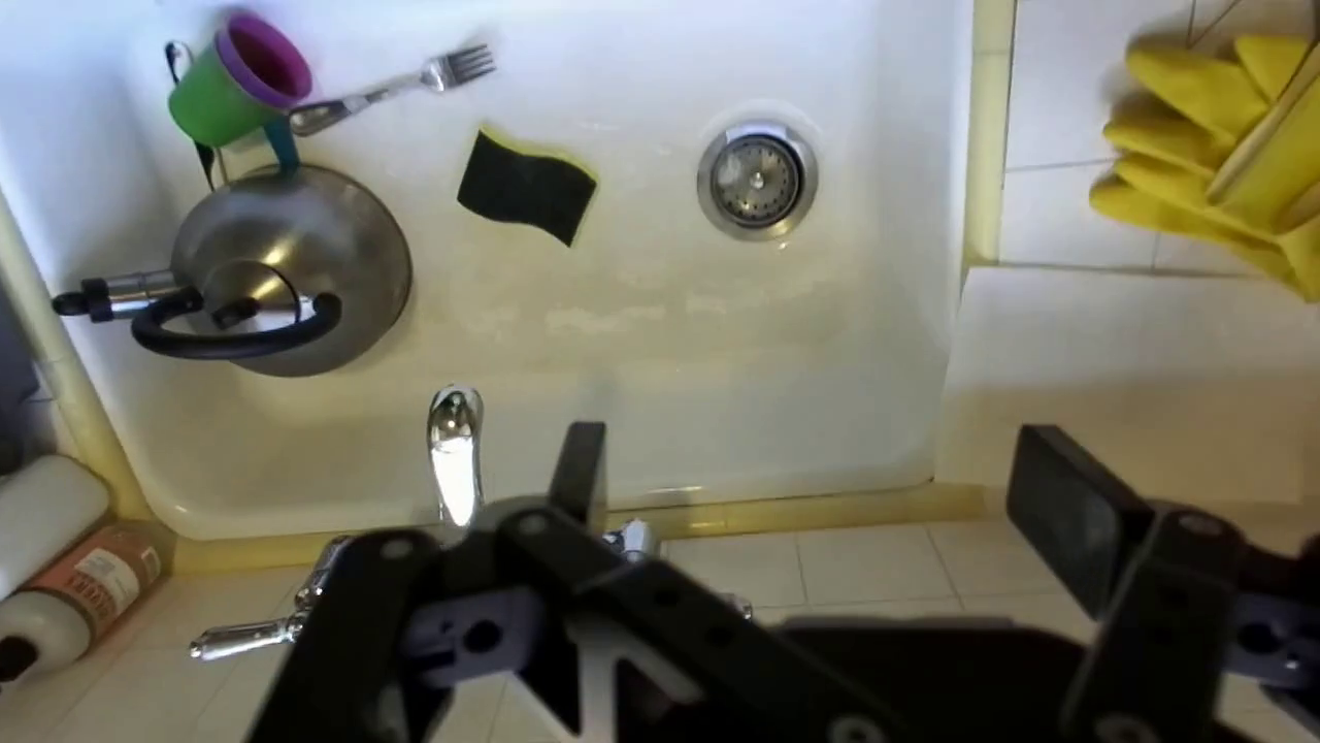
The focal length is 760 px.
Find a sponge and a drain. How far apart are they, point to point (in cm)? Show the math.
Sponge: at (529, 189), depth ≈ 70.9 cm
Drain: at (758, 163), depth ≈ 69.8 cm
Offset across the image ≈ 21.4 cm
Depth offset = 70.9 - 69.8 = 1.1 cm
Total distance = sqrt(offset across the image^2 + depth offset^2) = sqrt(21.4^2 + 1.1^2) = 21.4 cm
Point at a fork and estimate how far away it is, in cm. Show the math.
Pixel: (456, 68)
Edges: (290, 124), (492, 57)
Span in the image = sqrt((492 - 290)^2 + (124 - 57)^2) = 213 px
Real span ≈ 19.9 cm
Distance = focal length * real span / span in the image = 760 * 19.9 / 213 = 71.0 cm
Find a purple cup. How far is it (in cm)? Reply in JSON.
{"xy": [263, 60], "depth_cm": 65.3}
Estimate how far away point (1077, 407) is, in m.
0.593
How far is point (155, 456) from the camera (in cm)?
68.2
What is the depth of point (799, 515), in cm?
65.6
